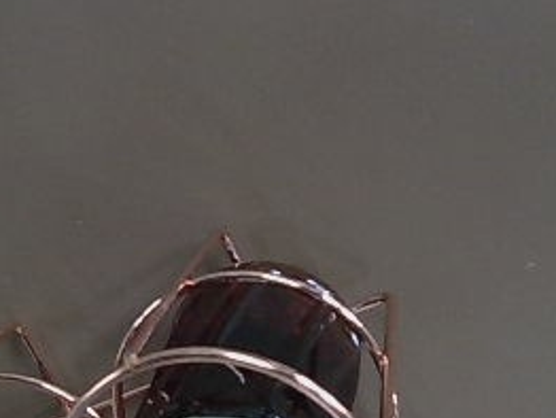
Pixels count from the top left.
the surface at 266,83 depth (from camera):
33.2 cm
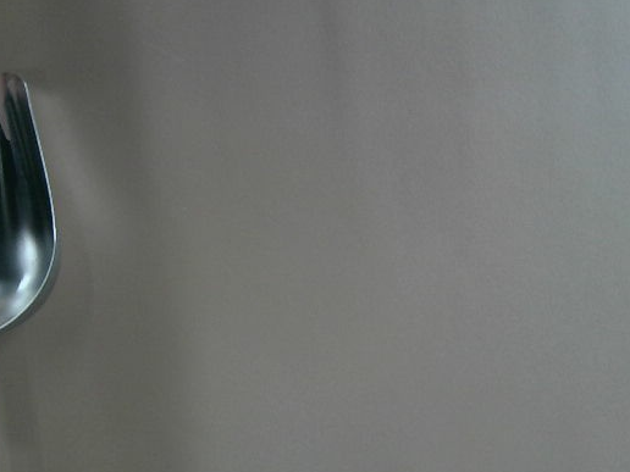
the surface at 308,112 depth (from camera):
32.9 cm
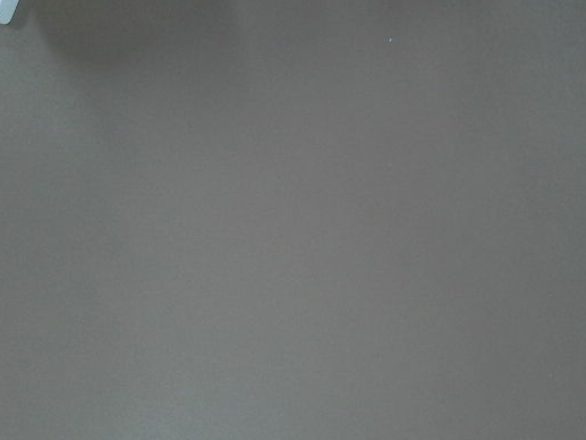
the surface at 218,101 depth (from camera):
32.6 cm
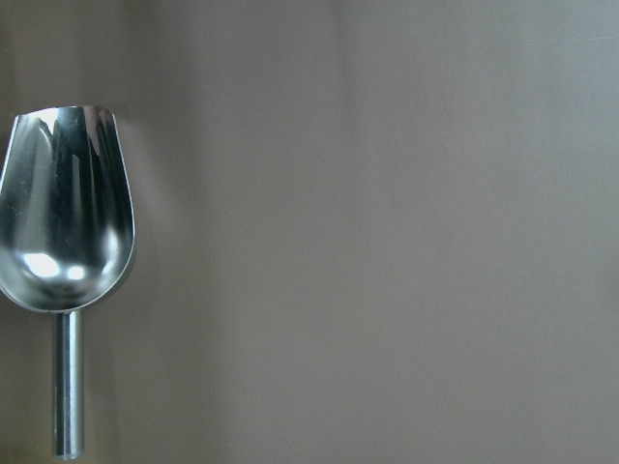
the surface at 339,249 depth (from camera):
34.3 cm
